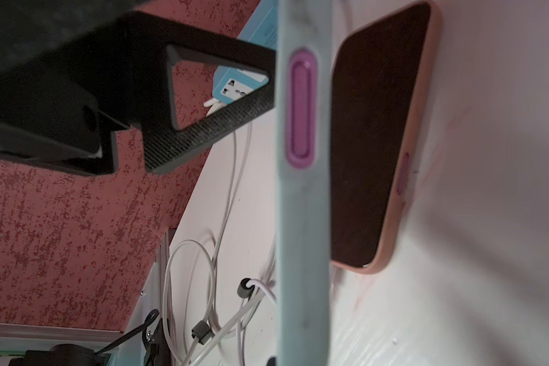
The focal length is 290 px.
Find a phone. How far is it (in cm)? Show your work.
Position in the image: (382, 71)
Edges: (342, 267), (394, 12)
Span in pixels = sqrt((394 - 342)^2 + (267 - 12)^2) = 260 px
True span: about 14.9 cm
Distance = focal length * true span / span in pixels = 290 * 14.9 / 260 = 16.6 cm
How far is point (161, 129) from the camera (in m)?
0.129
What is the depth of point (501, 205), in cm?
11.6
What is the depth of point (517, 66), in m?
0.125
